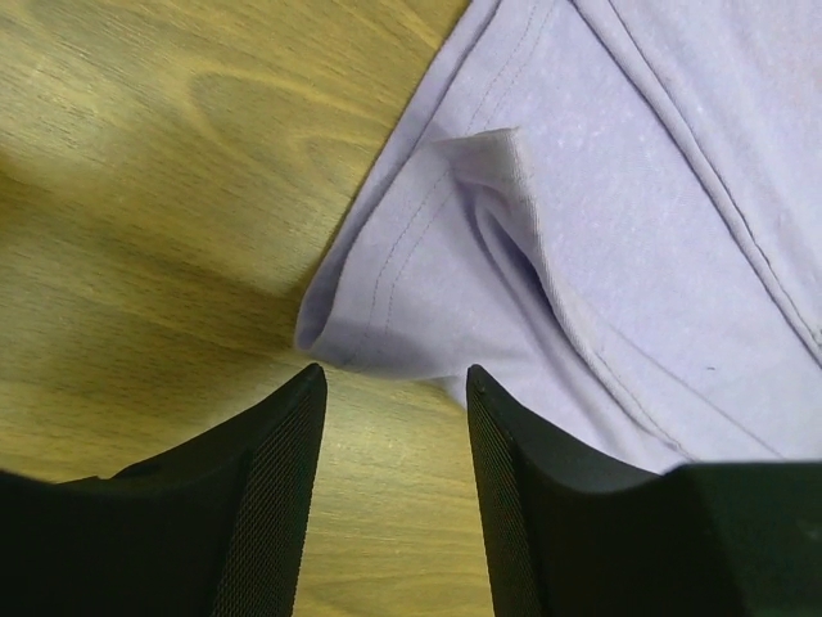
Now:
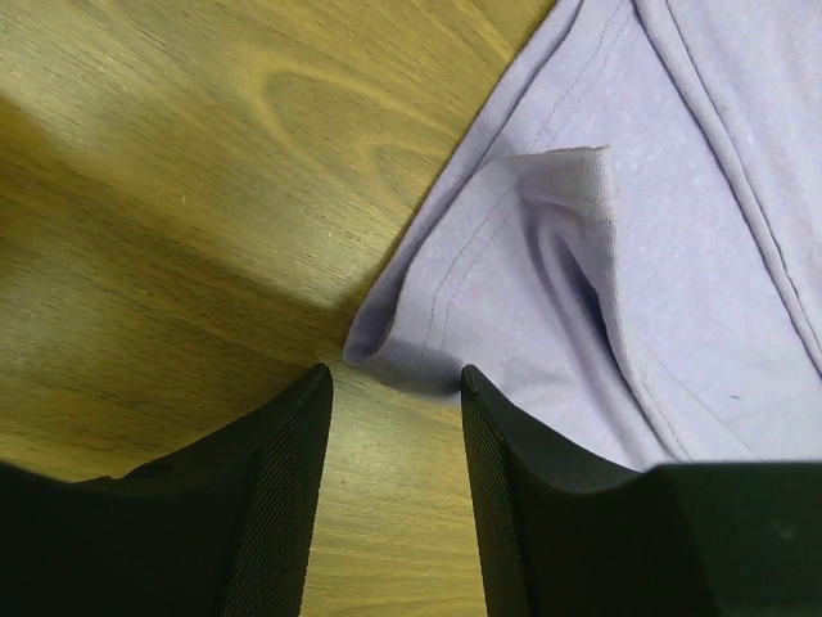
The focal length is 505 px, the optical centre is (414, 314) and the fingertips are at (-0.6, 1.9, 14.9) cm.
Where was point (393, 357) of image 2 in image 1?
[337, 340]
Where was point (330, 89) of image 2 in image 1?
[256, 87]
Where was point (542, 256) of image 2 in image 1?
[483, 236]
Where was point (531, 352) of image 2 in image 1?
[483, 330]
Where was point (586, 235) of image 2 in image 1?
[511, 214]
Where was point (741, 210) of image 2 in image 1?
[699, 180]
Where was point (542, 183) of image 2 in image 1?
[468, 165]
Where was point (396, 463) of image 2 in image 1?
[356, 443]
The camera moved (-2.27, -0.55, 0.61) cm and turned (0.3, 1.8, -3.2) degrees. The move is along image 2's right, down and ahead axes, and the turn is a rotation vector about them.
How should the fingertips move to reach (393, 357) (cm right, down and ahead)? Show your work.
In image 1: (337, 340)
Lens distortion: small
With the camera's turn undone = (337, 340) rotated by (-0.3, -1.8, 3.2) degrees = (319, 338)
Shift in x = 319 - 393 = -74 px
Pixels from centre = 319 - 414 = -95 px
Depth = (focal length · move right - pixels from centre · move ahead) / shift = (505 · (-2.27) - (-95) · 0.61) / (-74) = (-1146.35 - (-57.95)) / (-74) = -1088.4 / (-74) = 14.7 cm
Right of the camera = (x - centre x) · depth / focal length = (393 - 414) · 14.7 / 505 = -0.6 cm
Down from the camera = (y - centre y) · depth / focal length = (357 - 314) · 14.7 / 505 = 1.3 cm
Offset = (right, down, depth) - fingertips = (-0.6, 1.3, 14.7) - (-0.6, 1.9, 14.9) = (0.0, -0.6, -0.2) cm
Between the fingers? yes
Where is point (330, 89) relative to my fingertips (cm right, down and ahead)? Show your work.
In image 1: (256, 87)
Lens distortion: small
With the camera's turn undone = (256, 87) rotated by (-0.3, -1.8, 3.2) degrees = (252, 79)
Shift in x = 252 - 330 = -78 px
Pixels from centre = 252 - 414 = -162 px
Depth = (focal length · move right - pixels from centre · move ahead) / shift = (505 · (-2.27) - (-162) · 0.61) / (-78) = (-1146.35 - (-98.82)) / (-78) = -1047.53 / (-78) = 13.4 cm
Right of the camera = (x - centre x) · depth / focal length = (330 - 414) · 13.4 / 505 = -2.2 cm
Down from the camera = (y - centre y) · depth / focal length = (89 - 314) · 13.4 / 505 = -6.0 cm
Offset = (right, down, depth) - fingertips = (-2.2, -6.0, 13.4) - (-0.6, 1.9, 14.9) = (-1.6, -7.9, -1.5) cm
Between the fingers? no
